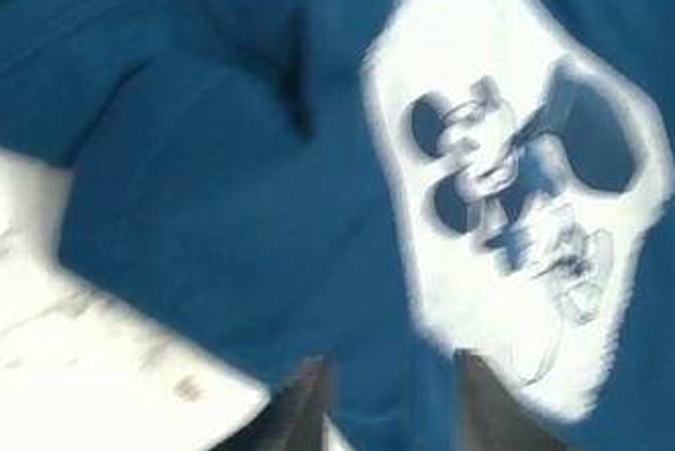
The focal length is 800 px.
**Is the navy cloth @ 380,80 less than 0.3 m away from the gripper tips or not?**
yes

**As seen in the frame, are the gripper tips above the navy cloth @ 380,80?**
no

